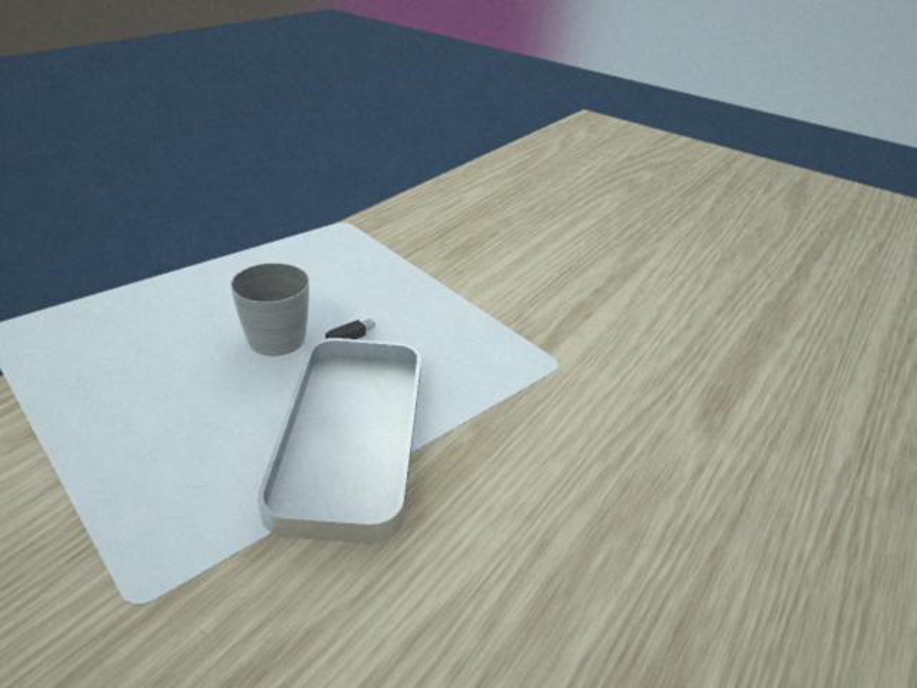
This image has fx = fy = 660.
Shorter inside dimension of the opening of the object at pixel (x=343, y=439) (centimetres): 8.8 cm
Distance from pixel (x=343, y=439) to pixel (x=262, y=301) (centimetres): 17.5 cm
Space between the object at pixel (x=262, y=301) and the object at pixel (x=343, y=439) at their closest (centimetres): 2.0 cm
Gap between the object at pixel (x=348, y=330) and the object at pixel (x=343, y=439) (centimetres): 1.0 cm
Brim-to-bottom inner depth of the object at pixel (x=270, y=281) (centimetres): 5.7 cm
